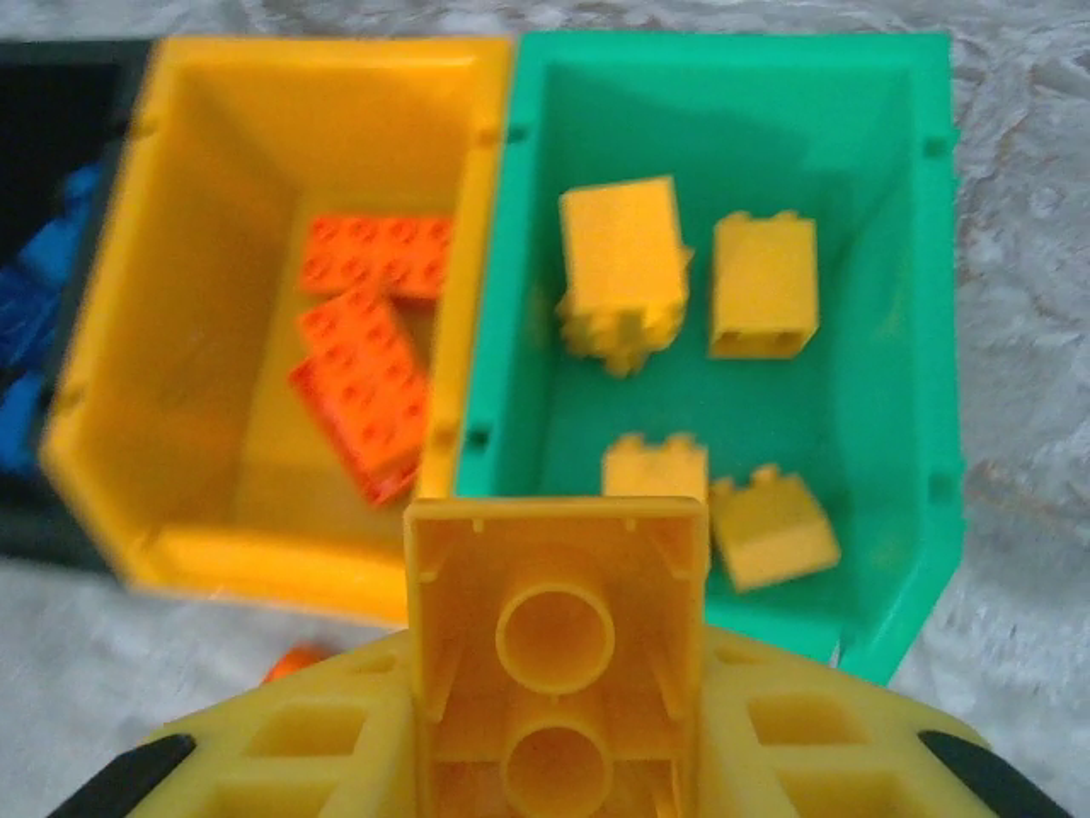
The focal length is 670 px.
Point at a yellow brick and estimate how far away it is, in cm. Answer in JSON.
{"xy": [767, 264], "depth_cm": 21.6}
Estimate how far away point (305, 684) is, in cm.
7.4
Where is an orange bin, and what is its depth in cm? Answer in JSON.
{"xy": [198, 472], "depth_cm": 23.9}
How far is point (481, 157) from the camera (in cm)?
19.1
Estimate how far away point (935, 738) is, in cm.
6.1
